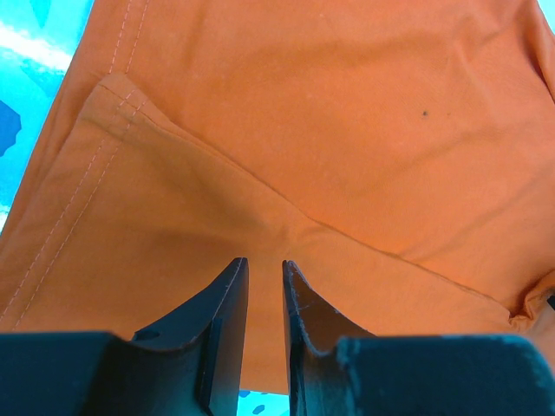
What depth does the camera see pixel (x=492, y=282) at in centimetres? A rough figure will do. 30
Depth to pixel (x=328, y=172), please. Use centimetres. A rough figure will do. 20
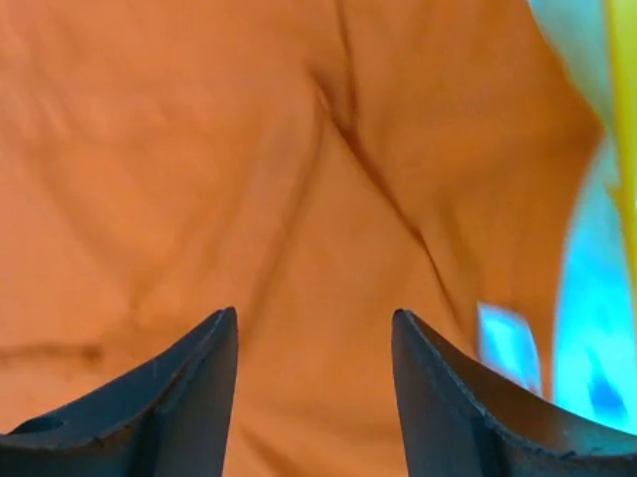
What depth does the camera see pixel (x=137, y=335) at in centimetres? A rough figure will do. 27
Depth to pixel (x=212, y=466), please. Use centimetres. A rough figure will do. 11
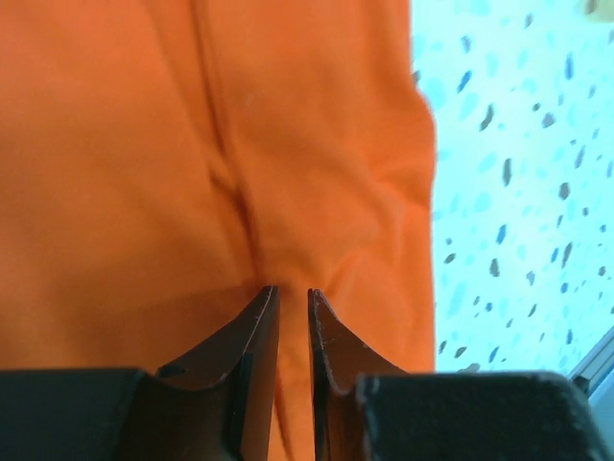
What depth does the camera see pixel (x=572, y=44) at in centimetres? A rough figure will do. 28
Depth to pixel (x=14, y=121), please. Use centimetres. A rough figure will do. 10
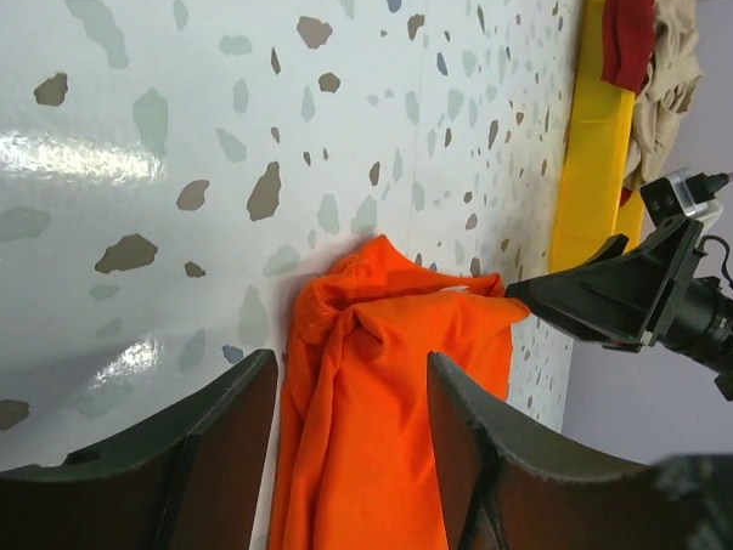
What depth does the camera see pixel (x=173, y=443) at in centimetres? A rough figure will do. 8
Depth to pixel (x=152, y=440), please. Use centimetres. A rough figure will do. 8
